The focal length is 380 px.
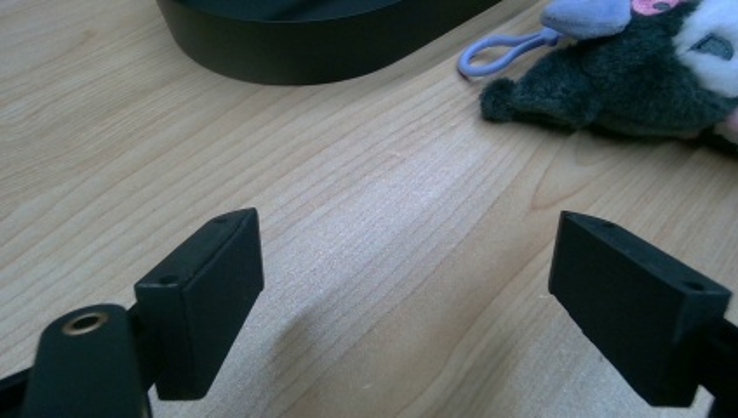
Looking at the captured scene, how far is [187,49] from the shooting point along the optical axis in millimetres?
181

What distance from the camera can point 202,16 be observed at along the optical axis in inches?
6.13

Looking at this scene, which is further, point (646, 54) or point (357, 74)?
point (357, 74)

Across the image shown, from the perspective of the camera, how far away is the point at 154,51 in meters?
0.19

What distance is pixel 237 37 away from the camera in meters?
0.16

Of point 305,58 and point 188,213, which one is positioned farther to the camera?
point 305,58

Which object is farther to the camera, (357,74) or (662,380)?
(357,74)

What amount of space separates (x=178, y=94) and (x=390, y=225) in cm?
11.6

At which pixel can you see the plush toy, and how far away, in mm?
(629, 72), 130 mm

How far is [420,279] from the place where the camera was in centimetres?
12.3

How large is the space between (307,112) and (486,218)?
0.287 ft

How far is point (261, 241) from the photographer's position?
0.13 meters

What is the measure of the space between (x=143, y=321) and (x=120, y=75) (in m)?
0.16

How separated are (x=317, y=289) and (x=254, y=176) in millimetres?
53

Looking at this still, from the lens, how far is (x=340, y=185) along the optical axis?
0.14 metres

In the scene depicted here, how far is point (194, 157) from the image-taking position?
0.15 metres

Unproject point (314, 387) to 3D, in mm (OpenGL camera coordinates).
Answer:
(-15, -50, -106)

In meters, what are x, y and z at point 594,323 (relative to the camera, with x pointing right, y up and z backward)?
(0.047, -0.024, -0.078)
